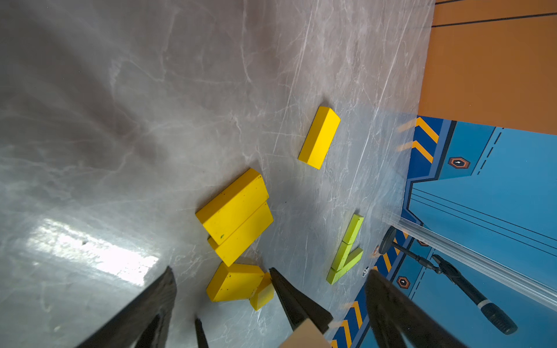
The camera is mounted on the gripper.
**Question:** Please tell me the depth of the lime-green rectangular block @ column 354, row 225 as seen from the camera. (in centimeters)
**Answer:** ~40.7 centimeters

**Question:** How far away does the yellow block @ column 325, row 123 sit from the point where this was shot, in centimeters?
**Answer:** ~20.8 centimeters

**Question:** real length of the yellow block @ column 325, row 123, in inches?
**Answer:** ~2.4 inches

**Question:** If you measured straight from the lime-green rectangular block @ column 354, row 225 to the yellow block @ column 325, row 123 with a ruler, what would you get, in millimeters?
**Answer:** ~276 millimeters

